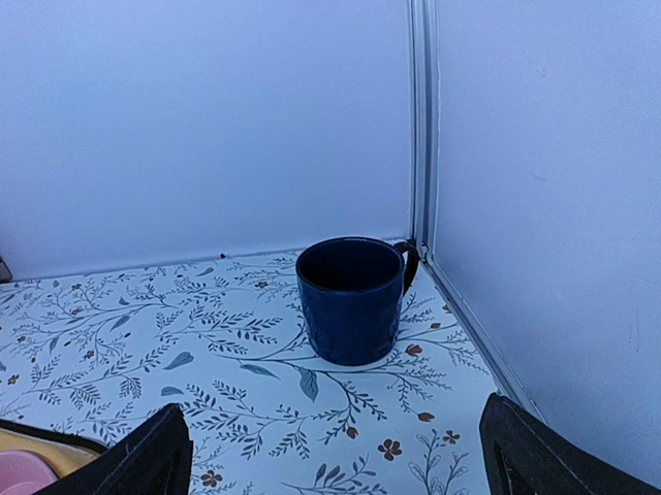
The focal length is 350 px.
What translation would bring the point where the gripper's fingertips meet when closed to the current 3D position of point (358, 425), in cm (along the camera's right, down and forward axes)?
(1.8, 8.1, 14.5)

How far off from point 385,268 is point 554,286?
0.146 metres

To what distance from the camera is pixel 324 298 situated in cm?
25.7

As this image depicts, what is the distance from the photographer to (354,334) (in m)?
0.271

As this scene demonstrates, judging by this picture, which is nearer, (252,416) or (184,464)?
(184,464)

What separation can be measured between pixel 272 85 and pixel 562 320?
419 mm

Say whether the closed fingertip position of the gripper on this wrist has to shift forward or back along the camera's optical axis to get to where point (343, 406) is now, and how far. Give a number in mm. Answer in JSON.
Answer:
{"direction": "forward", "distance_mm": 161}

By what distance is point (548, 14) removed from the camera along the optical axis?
0.189 m

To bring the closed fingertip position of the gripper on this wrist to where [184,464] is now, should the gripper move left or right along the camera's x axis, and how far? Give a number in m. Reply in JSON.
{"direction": "left", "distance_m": 0.047}

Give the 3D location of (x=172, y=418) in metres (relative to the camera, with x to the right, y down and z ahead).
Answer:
(-0.046, 0.050, 0.087)

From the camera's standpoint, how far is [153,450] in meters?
0.073

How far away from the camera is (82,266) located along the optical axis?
493mm

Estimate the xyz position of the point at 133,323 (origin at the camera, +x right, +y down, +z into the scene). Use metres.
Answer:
(-0.229, 0.090, 0.357)

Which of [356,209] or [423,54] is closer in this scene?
[423,54]

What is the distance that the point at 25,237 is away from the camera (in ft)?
1.487

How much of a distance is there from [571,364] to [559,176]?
0.146m

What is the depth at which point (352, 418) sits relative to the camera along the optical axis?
0.804 ft

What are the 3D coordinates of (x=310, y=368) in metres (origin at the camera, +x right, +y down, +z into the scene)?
(-0.019, 0.107, 0.294)

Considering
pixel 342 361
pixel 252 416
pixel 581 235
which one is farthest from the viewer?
pixel 342 361

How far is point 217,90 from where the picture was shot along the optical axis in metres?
0.416

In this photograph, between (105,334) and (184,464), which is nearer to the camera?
(184,464)

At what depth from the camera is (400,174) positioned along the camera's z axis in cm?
50.0

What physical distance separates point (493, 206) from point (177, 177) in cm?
40.7

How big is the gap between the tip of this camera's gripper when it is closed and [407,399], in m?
0.185

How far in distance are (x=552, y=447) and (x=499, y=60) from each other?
32.2 cm

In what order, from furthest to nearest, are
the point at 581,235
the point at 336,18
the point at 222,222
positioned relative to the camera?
the point at 222,222 > the point at 336,18 > the point at 581,235

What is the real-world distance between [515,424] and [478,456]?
168mm
